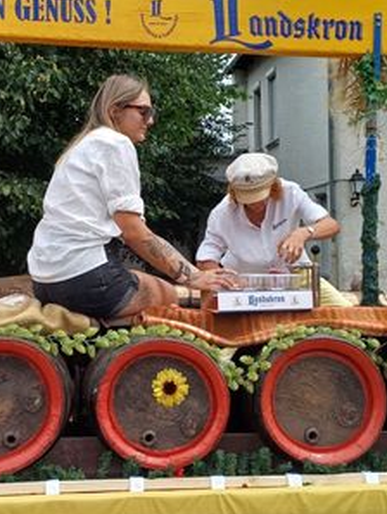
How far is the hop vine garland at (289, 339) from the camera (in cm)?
269.9
